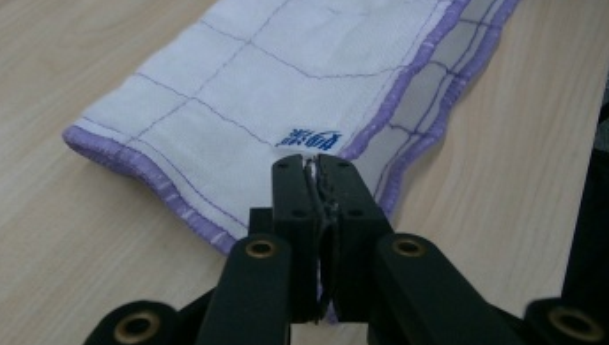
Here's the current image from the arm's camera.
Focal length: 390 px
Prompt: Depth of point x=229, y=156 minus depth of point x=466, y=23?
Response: Around -45 mm

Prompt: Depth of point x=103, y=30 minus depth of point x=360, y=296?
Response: Around 131 mm

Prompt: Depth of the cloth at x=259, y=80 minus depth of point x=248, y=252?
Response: Around 114 mm

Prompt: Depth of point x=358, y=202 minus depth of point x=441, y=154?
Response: Around -88 mm

